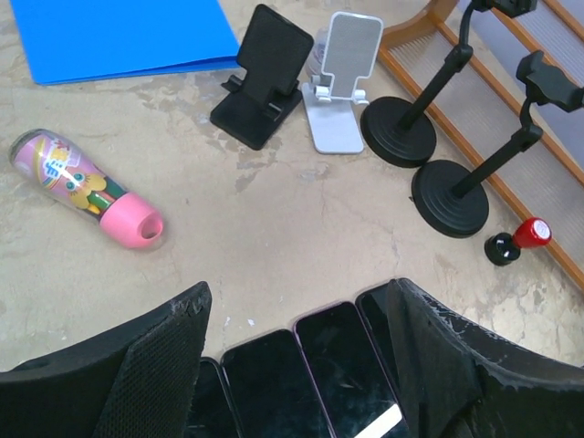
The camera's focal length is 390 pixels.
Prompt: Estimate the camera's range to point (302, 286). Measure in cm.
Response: 39.9 centimetres

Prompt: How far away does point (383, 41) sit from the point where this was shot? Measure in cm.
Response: 57.2 centimetres

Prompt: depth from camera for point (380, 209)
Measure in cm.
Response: 47.0 centimetres

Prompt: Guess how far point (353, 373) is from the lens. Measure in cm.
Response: 36.5 centimetres

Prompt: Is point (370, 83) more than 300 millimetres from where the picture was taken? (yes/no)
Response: yes

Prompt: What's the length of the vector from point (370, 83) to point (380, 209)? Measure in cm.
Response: 20.7 centimetres

